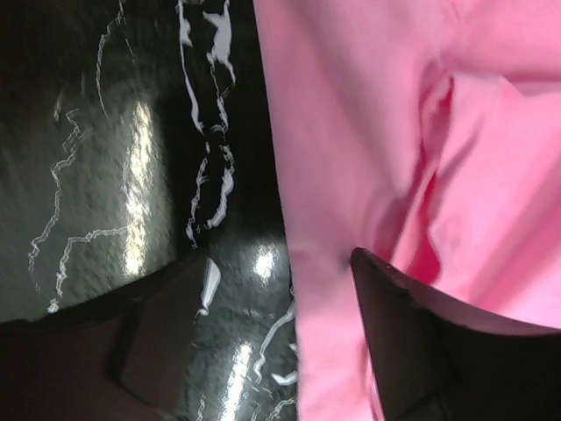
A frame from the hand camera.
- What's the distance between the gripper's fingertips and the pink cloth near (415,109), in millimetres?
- around 82 mm
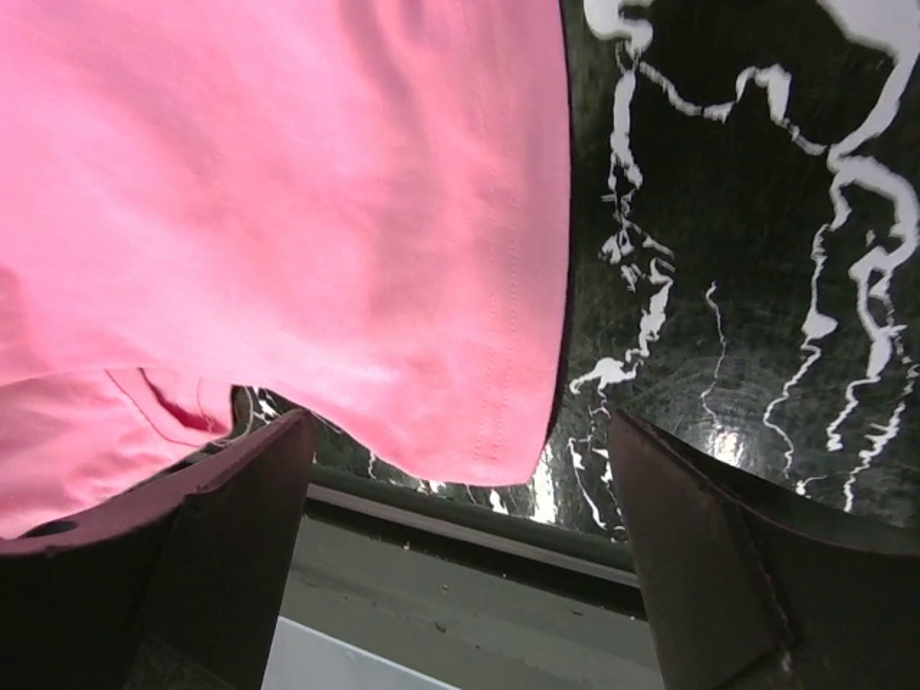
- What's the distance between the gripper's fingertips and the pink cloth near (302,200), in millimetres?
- around 85 mm
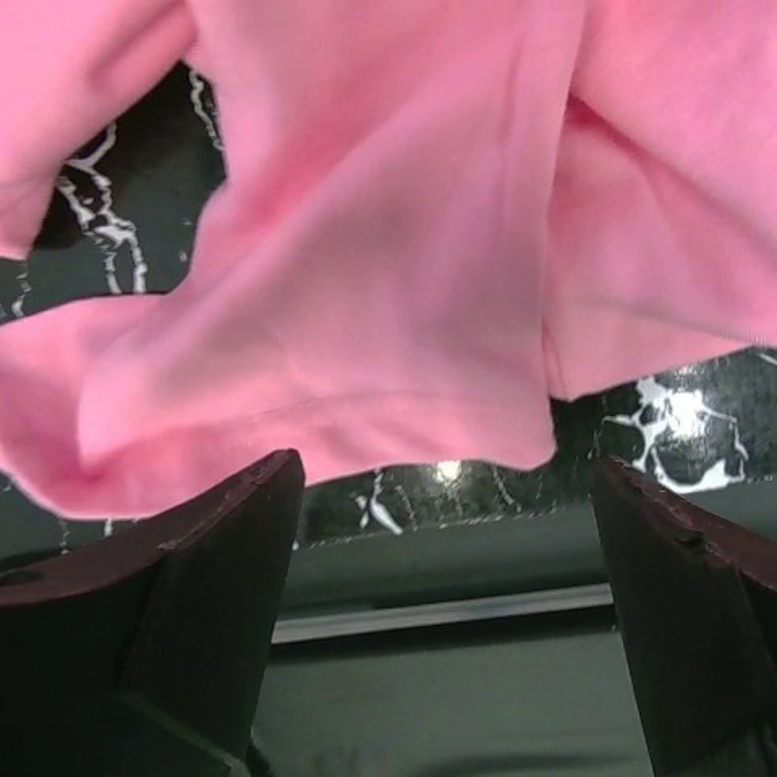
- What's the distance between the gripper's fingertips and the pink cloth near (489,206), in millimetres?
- around 64 mm
